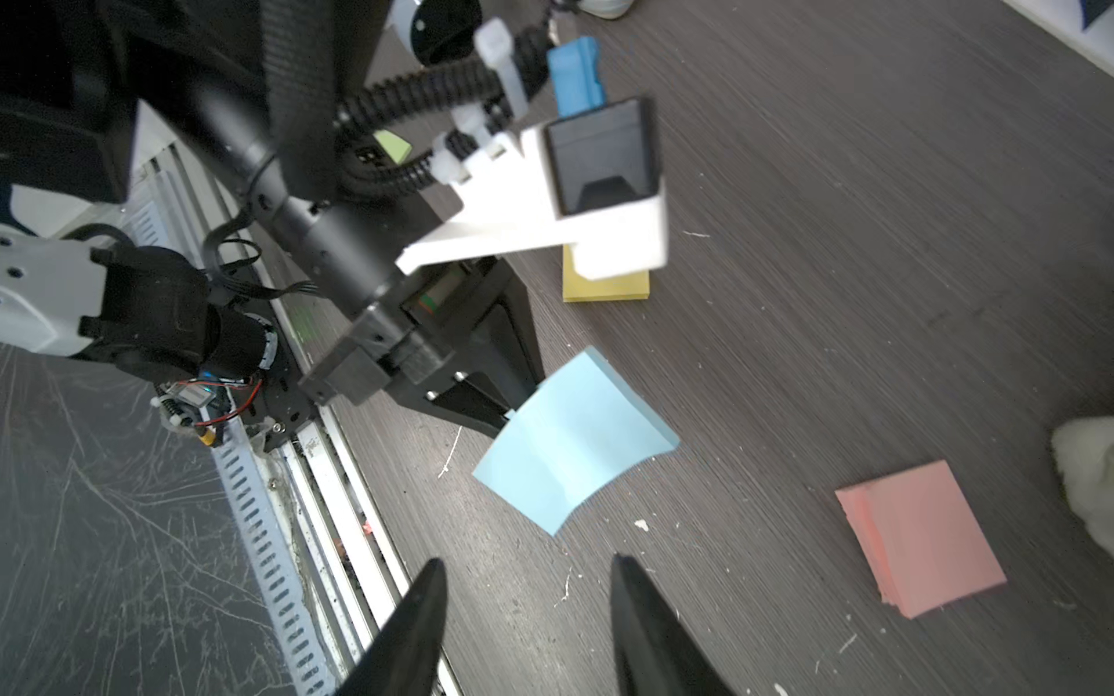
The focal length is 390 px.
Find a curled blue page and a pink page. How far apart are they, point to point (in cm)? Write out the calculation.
Curled blue page: at (585, 428), depth ≈ 15.8 cm
Pink page: at (930, 557), depth ≈ 26.4 cm
Difference in the image plane ≈ 26.7 cm
Depth difference = 26.4 − 15.8 = 10.6 cm
Straight-line distance = √(difference in the image plane² + depth difference²) = √(26.7² + 10.6²) = 28.7 cm
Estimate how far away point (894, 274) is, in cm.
31.6
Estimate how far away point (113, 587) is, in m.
0.389
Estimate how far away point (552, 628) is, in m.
0.310
